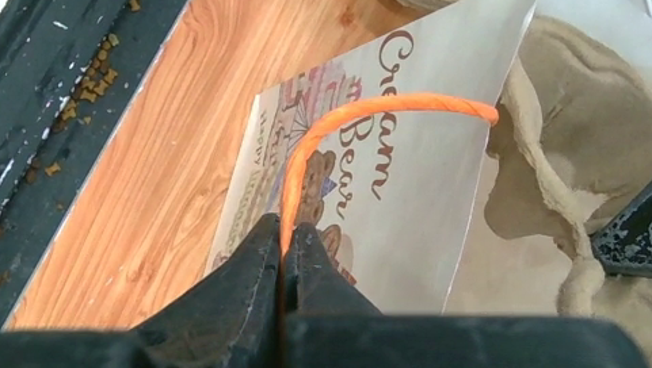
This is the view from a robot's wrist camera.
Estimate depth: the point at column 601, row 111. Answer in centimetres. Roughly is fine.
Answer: 24 centimetres.
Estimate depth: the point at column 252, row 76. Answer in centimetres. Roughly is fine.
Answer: 43 centimetres.
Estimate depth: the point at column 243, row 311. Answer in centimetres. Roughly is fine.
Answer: 9 centimetres.
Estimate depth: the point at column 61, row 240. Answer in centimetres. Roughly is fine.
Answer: 37 centimetres.
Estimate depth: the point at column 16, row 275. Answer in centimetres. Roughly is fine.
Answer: 36 centimetres.
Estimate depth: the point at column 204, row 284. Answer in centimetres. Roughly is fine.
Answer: 10 centimetres.
